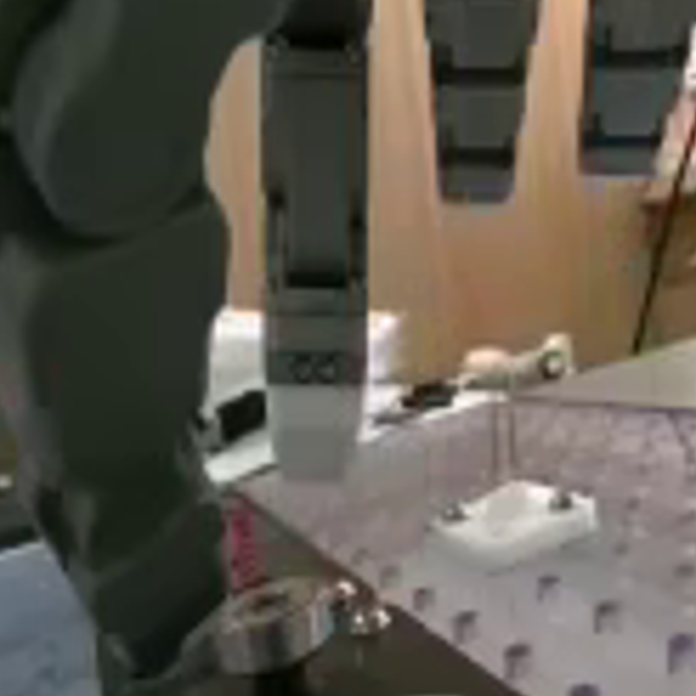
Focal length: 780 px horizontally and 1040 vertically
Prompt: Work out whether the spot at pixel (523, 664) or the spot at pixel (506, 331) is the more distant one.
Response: the spot at pixel (506, 331)

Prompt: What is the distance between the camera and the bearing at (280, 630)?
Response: 14.5 cm

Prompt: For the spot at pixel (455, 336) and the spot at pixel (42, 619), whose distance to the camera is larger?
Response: the spot at pixel (455, 336)

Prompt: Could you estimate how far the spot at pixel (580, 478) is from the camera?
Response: 27.9 cm

